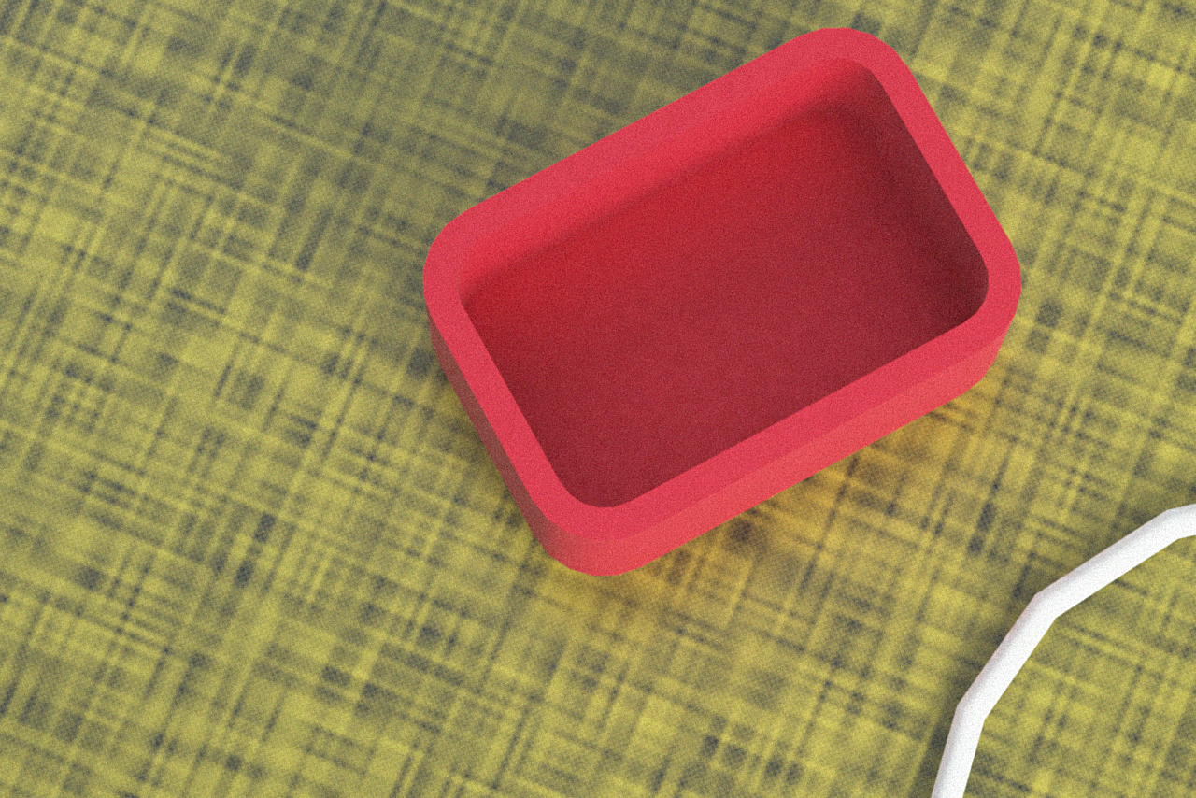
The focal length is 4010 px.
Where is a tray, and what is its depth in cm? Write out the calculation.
Position in the image: (719, 300)
Opposite edges: (476, 430), (965, 167)
Size in pixels = sqrt((965 - 476)**2 + (430 - 167)**2) = 555 px
Actual size ~ 10.1 cm
Distance = focal length * actual size / size in pixels = 4010 * 10.1 / 555 = 73.0 cm
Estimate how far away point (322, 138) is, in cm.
76.3
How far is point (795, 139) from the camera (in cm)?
76.0
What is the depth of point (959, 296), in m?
0.754
